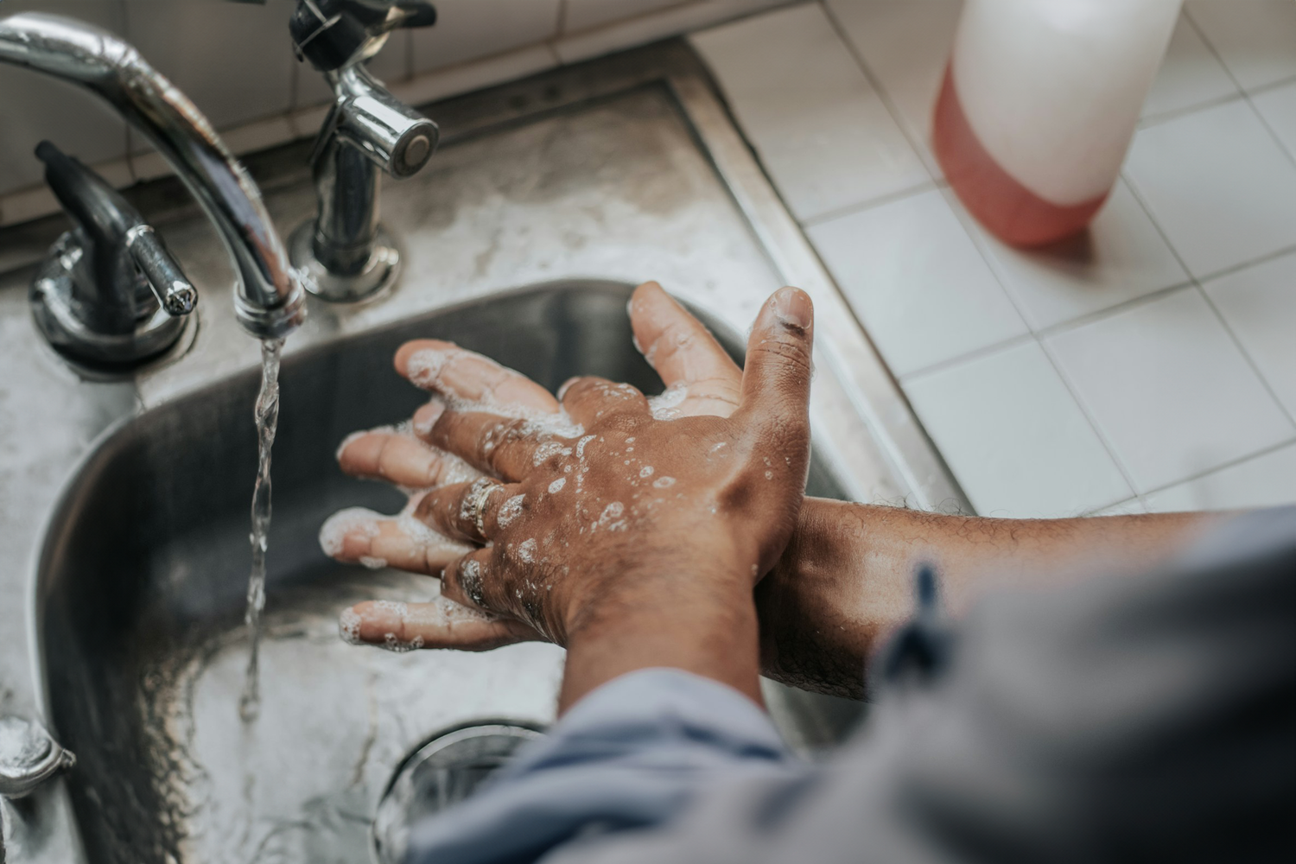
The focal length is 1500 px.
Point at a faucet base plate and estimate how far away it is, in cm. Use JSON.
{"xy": [346, 282], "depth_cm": 75.2}
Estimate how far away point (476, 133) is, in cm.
80.0
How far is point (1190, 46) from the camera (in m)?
0.91
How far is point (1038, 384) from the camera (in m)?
0.79
